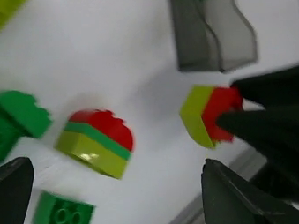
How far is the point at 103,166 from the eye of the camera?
313 millimetres

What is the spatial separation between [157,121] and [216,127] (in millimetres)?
139

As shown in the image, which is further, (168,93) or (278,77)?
(168,93)

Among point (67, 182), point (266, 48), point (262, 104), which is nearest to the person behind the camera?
point (262, 104)

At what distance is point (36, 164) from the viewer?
0.976ft

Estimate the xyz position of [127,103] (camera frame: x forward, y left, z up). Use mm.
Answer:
(371, 24, 9)

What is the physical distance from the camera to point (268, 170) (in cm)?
58.0

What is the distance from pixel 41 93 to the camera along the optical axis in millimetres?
300

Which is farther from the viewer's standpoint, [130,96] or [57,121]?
[130,96]

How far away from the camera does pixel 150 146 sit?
1.309ft

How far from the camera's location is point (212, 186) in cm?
12.4

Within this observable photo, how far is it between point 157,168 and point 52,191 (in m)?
0.140

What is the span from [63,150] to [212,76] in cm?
25.3

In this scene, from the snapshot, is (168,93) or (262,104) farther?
(168,93)

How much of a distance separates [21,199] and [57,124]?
184mm

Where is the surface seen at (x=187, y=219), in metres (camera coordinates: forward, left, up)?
(0.452, -0.049, -0.140)

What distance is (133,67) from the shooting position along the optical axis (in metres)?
0.376

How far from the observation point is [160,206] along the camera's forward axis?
1.362ft

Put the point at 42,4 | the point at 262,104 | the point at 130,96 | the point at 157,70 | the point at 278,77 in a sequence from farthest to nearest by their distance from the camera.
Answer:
the point at 157,70 > the point at 130,96 > the point at 42,4 > the point at 262,104 > the point at 278,77

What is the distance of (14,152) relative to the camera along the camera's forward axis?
0.928 ft

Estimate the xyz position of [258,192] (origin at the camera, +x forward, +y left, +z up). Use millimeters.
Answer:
(105, -33, -24)

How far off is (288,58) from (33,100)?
511mm

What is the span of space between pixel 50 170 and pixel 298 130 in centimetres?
20.6
